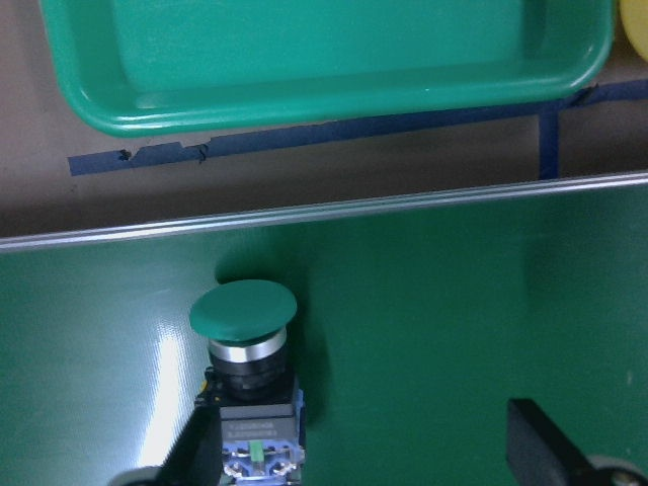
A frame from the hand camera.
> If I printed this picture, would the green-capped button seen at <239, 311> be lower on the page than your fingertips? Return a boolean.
False.
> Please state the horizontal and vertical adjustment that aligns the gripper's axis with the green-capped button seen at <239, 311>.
The sideways and vertical offset from the gripper's axis to the green-capped button seen at <239, 311> is 4.5 centimetres to the left and 3.2 centimetres up.
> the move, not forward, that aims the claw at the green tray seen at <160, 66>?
The offset is 9.4 centimetres to the left and 13.9 centimetres up.
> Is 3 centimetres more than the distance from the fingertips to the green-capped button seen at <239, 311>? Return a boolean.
False
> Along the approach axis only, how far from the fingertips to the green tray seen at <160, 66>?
The green tray seen at <160, 66> is 8.3 centimetres ahead.
